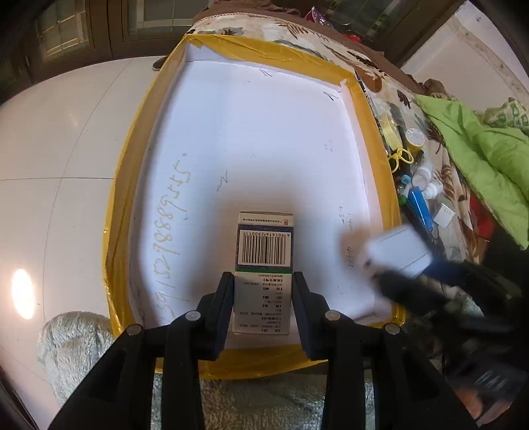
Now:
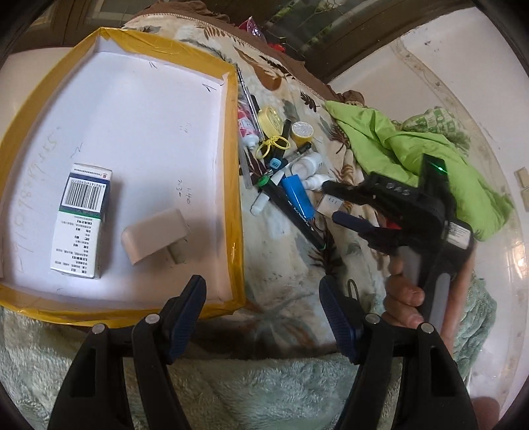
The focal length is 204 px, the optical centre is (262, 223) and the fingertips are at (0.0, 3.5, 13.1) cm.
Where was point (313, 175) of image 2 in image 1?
[428, 184]
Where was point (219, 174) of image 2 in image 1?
[370, 195]
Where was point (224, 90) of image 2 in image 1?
[347, 99]
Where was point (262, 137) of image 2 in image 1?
[388, 151]
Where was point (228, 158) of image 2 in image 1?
[382, 182]
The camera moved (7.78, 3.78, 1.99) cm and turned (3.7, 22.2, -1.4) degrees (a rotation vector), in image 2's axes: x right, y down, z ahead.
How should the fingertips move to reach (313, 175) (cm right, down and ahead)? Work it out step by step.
In image 1: (428, 184)
Lens distortion: too large to triangulate
Estimated depth ≈ 32.4 cm
Right of the camera ≈ 8.4 cm
Down from the camera ≈ -7.9 cm
From the fingertips = (right, down, depth) - fingertips = (8.4, -7.9, 32.4) - (0.0, 3.5, 13.1) = (8.4, -11.4, 19.3) cm
Between the fingers? no
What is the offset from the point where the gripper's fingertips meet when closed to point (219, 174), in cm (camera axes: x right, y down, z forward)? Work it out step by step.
In image 1: (370, 195)
Lens distortion: too large to triangulate
Estimated depth ≈ 20.7 cm
Right of the camera ≈ -4.6 cm
Down from the camera ≈ -5.1 cm
From the fingertips = (right, down, depth) - fingertips = (-4.6, -5.1, 20.7) - (0.0, 3.5, 13.1) = (-4.6, -8.6, 7.6) cm
Between the fingers? no
